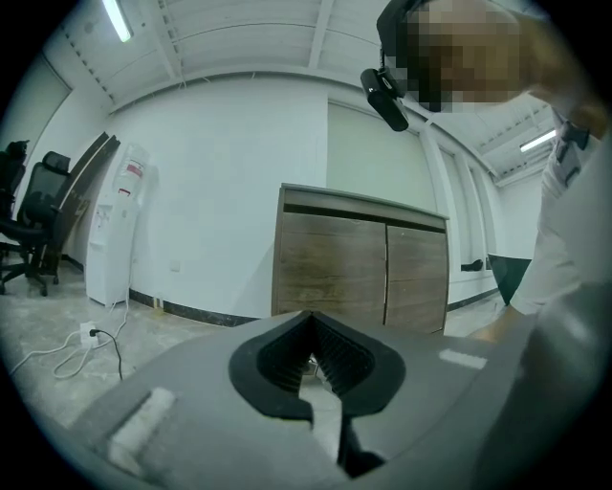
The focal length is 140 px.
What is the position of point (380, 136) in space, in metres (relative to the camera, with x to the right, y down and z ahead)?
(0.915, -1.325, 1.474)

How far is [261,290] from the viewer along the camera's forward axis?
89.1cm

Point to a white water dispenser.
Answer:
[110, 229]

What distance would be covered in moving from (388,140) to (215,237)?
86.02 inches

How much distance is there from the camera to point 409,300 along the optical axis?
0.456 metres

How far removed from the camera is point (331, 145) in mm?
1365

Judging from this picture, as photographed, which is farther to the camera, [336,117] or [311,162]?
[336,117]

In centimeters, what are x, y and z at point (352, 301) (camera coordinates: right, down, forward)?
(14.1, 19.3, 42.5)

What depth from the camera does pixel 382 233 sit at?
0.472m

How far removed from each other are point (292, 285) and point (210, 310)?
0.815 metres

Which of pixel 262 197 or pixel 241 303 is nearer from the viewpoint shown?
pixel 241 303

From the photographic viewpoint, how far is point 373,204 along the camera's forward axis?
47.5cm

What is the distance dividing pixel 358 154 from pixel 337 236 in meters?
1.407

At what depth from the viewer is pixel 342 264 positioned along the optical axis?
0.434 meters

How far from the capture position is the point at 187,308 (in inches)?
30.99

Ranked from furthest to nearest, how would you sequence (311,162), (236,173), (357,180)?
(357,180), (311,162), (236,173)

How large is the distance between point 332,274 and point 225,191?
95.2 cm

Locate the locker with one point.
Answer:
(360, 257)

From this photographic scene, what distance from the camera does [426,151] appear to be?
5.090 ft
